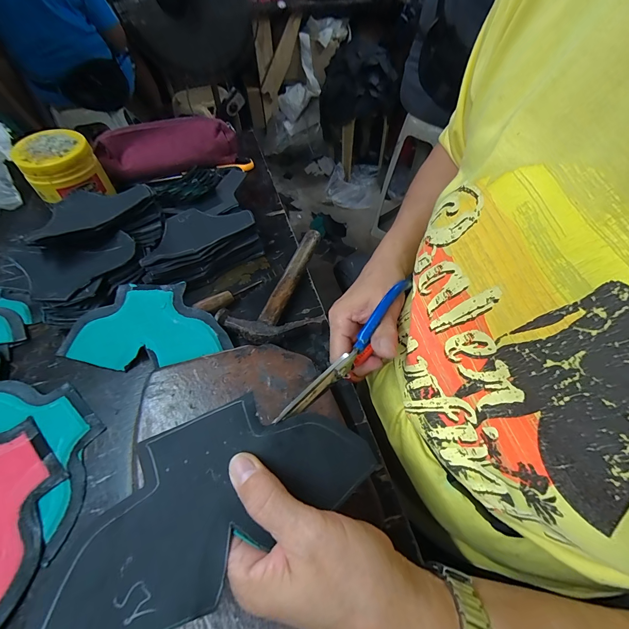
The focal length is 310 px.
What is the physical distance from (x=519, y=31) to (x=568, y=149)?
86 millimetres

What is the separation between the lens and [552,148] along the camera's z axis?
157 millimetres

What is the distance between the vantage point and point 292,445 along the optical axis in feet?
0.631

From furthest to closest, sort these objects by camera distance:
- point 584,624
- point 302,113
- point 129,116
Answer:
1. point 302,113
2. point 129,116
3. point 584,624

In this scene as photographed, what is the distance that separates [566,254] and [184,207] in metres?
0.436

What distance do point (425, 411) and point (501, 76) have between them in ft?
0.753

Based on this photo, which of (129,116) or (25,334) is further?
(129,116)

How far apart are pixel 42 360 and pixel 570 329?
1.519 ft

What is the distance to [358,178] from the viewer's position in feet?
5.796

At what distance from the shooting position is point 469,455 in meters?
0.207

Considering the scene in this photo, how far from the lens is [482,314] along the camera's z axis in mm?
189

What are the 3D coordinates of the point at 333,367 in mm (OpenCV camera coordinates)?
(15, 41, 235)

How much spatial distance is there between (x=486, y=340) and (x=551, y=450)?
0.207 feet

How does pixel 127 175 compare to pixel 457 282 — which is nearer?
pixel 457 282

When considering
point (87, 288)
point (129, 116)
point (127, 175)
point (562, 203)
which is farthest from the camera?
point (129, 116)

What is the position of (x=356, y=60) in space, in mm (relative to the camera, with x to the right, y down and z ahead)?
(184, -1125, 1356)

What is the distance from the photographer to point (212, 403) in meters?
0.278

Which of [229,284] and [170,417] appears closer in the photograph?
[170,417]

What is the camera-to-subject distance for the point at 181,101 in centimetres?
154.4

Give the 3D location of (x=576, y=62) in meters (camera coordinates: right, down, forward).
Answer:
(0.126, -0.122, 0.148)

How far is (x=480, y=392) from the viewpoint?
0.191 m

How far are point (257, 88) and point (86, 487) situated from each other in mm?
1873

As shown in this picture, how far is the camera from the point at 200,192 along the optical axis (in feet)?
1.478
